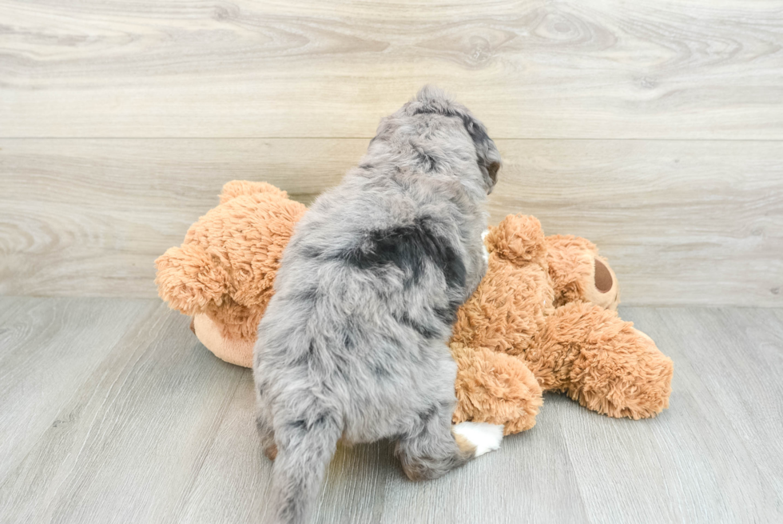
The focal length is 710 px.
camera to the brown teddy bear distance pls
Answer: roughly 59.3 cm
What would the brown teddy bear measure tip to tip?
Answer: roughly 44.0 cm
